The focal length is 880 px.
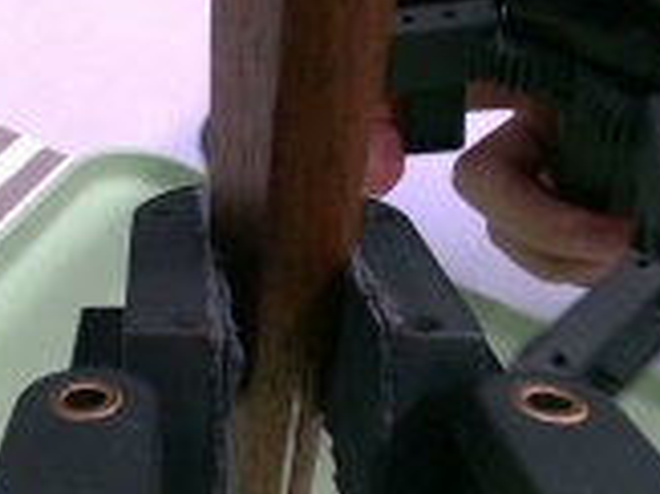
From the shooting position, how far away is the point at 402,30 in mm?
216

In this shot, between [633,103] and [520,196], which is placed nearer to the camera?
[633,103]

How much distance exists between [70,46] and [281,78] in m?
0.38

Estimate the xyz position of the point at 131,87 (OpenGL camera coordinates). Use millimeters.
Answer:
(-96, 77, -413)

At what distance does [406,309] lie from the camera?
82 mm

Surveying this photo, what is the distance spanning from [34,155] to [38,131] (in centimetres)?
1.8

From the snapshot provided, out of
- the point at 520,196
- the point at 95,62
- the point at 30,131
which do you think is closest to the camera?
the point at 520,196

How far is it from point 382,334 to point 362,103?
0.067 feet

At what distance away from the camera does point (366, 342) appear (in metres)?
0.08

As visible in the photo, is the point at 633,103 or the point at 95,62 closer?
the point at 633,103

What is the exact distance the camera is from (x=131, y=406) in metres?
0.07

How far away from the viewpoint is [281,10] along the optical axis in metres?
0.07

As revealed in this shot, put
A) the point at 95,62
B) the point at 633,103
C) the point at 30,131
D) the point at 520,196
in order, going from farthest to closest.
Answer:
the point at 95,62 > the point at 30,131 > the point at 520,196 > the point at 633,103

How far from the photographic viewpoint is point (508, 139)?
0.27 metres

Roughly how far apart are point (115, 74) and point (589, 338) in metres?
0.31

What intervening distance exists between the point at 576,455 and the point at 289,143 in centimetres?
3.4

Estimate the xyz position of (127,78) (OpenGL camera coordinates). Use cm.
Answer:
(-9.9, 8.2, -41.8)

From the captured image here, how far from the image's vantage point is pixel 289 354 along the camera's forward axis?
94 mm

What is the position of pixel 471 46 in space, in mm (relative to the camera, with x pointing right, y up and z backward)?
(33, 49, -221)

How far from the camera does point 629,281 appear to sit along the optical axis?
17.3cm

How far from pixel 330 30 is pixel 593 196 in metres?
0.19

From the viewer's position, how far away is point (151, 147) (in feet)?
1.26

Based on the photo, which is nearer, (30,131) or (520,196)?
(520,196)
